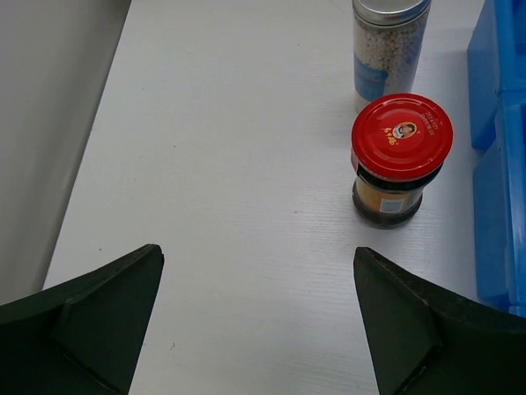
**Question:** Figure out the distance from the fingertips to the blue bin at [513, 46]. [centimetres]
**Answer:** Approx. 26.4cm.

